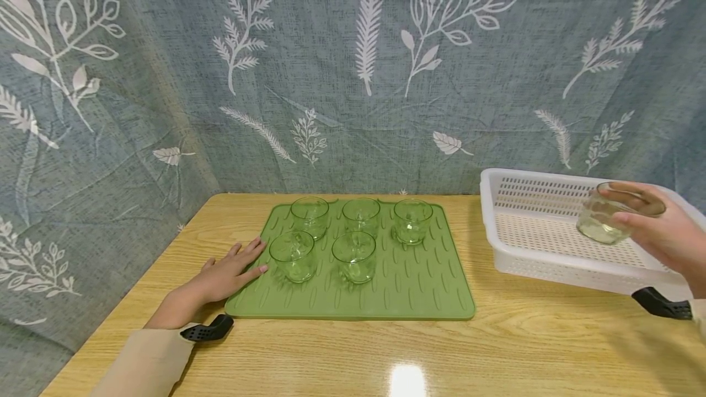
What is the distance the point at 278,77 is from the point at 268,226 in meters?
0.337

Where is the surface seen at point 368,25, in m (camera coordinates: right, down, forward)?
(0.005, -0.317, 0.452)

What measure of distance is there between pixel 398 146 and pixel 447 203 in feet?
0.647

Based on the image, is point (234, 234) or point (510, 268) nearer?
point (510, 268)

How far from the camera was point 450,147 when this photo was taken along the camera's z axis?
0.599 meters

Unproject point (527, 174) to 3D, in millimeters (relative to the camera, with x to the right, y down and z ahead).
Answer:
(356, -56, 597)

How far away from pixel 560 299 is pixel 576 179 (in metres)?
0.307

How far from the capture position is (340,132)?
23.01 inches

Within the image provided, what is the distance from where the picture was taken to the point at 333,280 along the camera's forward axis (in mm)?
481

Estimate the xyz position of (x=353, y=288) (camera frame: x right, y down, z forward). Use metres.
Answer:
(-0.020, 0.174, 0.467)

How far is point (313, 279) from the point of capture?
48.0cm

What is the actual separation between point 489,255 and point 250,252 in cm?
46.6

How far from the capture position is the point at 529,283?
1.574 ft

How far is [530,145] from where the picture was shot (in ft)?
1.950

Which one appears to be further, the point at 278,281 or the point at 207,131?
the point at 207,131

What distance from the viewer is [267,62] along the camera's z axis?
1.633ft

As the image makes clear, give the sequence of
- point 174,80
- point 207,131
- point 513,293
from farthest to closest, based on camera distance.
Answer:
point 207,131, point 174,80, point 513,293

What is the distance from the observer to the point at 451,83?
0.509 metres

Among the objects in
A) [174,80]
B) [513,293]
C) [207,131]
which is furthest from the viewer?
[207,131]

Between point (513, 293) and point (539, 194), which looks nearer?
point (513, 293)

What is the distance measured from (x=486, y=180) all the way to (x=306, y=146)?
1.294 ft

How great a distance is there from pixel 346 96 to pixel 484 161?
0.346 m

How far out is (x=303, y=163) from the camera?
642 mm
